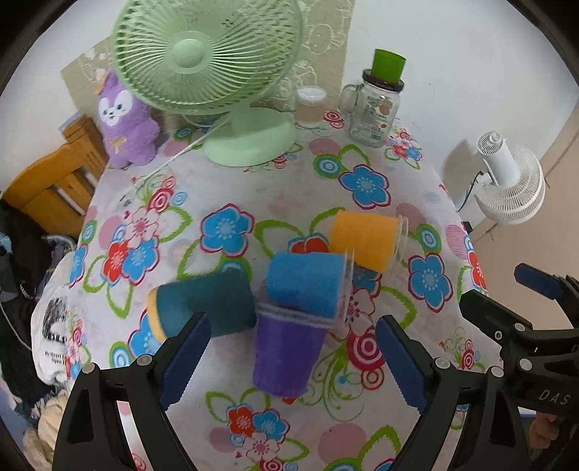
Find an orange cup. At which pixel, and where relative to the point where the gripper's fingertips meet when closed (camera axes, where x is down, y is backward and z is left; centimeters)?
[364, 237], offset (-5.0, -9.2, -7.6)

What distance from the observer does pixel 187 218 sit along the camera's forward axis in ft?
0.977

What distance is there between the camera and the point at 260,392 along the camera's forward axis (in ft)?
0.685

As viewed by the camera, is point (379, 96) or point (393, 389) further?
point (379, 96)

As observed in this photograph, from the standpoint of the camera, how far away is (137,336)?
0.739 feet

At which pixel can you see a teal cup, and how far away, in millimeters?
[206, 306], 196 millimeters

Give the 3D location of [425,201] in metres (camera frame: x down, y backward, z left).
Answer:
(-0.087, -0.322, -0.228)

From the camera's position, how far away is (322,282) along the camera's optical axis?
0.195 metres

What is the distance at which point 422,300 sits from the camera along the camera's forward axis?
0.253 meters

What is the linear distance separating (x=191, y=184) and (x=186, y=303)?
216 mm

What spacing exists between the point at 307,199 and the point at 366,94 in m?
0.212

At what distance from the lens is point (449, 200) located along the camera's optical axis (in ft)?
1.074

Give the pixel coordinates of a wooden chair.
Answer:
(47, 181)

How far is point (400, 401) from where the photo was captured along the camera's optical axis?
19.9 centimetres

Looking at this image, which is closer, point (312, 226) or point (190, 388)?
point (190, 388)

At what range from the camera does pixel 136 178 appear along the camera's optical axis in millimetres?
336

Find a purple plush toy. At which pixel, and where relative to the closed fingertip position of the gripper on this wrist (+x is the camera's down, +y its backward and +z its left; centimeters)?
[125, 123], offset (-26.7, -13.4, 29.9)

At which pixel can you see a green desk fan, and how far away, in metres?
(217, 73), 0.163 metres

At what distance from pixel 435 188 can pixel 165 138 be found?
56.2cm

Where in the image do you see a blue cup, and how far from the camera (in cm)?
(306, 283), 20.0 cm

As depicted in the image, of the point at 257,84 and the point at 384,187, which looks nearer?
the point at 257,84

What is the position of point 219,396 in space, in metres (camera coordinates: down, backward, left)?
(0.163, -0.204, 0.082)

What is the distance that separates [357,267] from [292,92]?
38.0 centimetres
